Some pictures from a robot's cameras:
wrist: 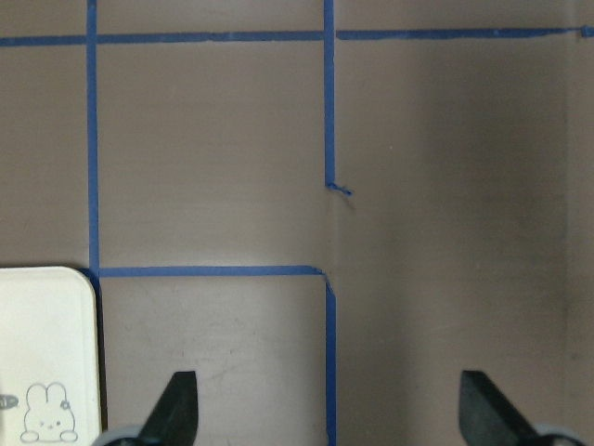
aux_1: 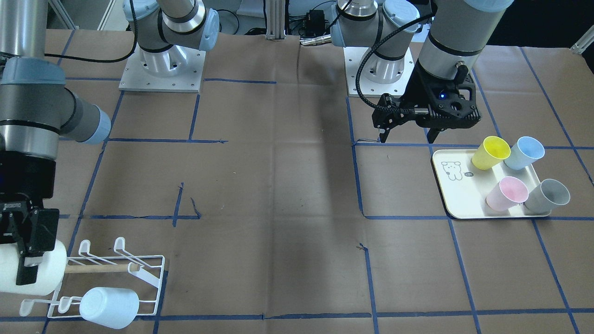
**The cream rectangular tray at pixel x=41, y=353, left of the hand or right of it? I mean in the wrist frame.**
Left

